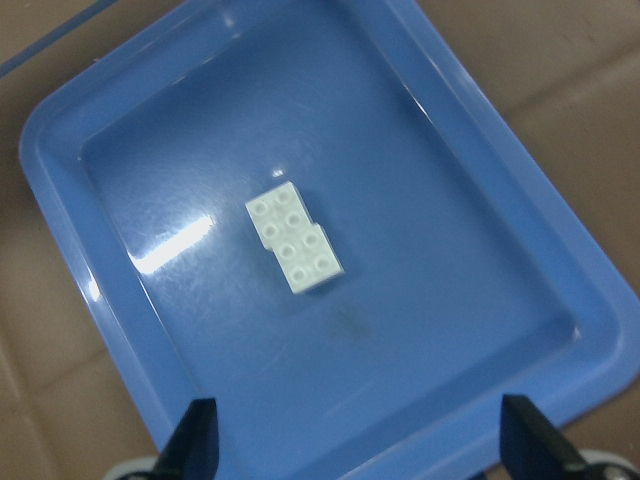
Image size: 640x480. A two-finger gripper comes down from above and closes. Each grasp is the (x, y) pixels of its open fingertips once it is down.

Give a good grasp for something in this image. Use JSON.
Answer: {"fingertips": [[258, 262], [336, 216]]}

